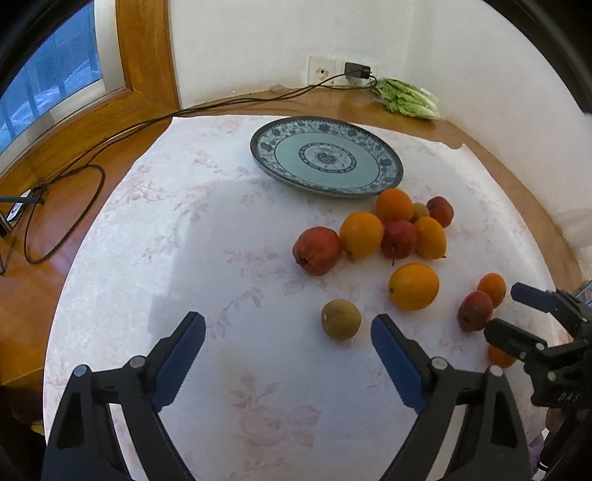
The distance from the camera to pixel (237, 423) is 101 millimeters.
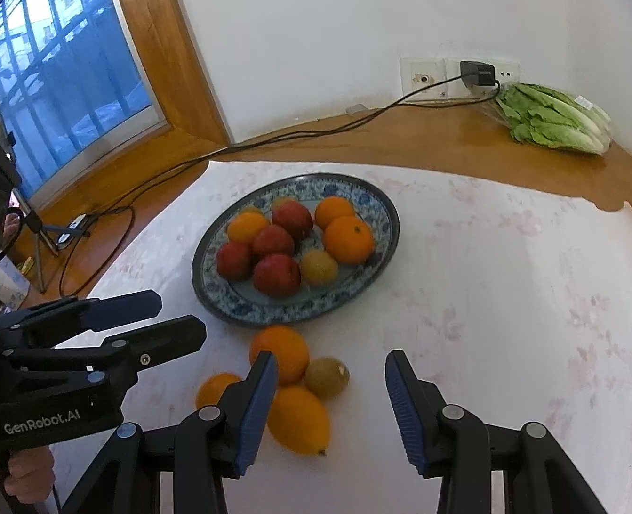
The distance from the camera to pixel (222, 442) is 63 millimeters.
